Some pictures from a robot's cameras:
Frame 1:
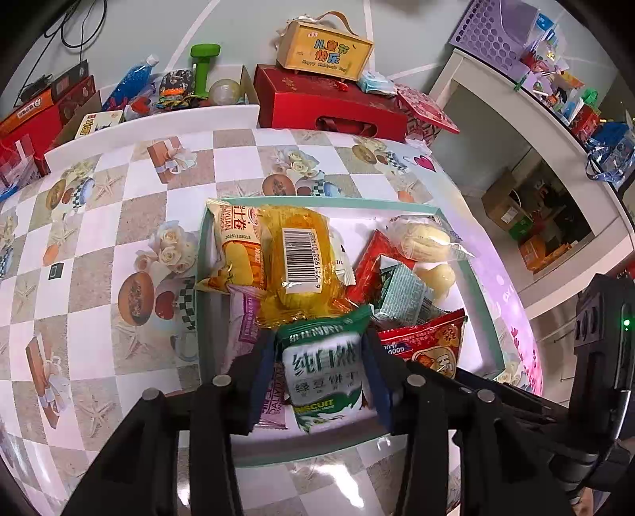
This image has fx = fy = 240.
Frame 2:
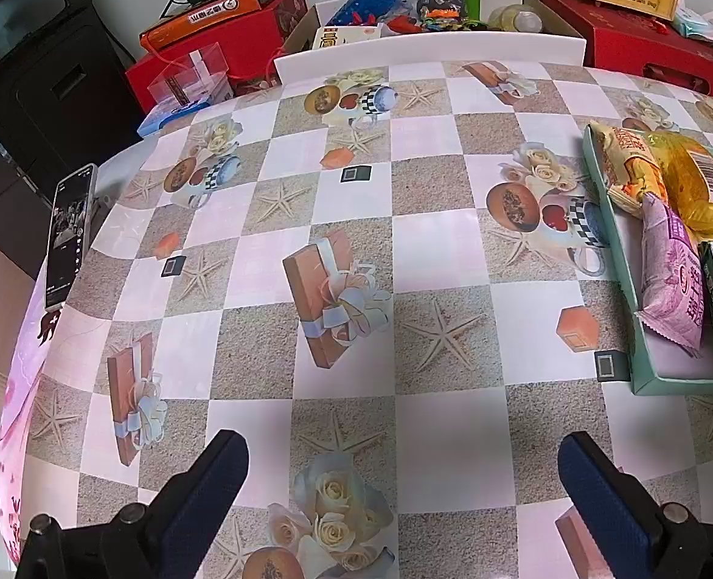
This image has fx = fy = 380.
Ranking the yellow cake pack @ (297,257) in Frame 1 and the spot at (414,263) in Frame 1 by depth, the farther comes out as the spot at (414,263) in Frame 1.
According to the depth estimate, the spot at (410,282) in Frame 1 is 8 inches from the camera.
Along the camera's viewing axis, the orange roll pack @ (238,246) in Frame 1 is 7 inches out.
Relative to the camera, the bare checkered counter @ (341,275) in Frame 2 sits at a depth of 10 inches.
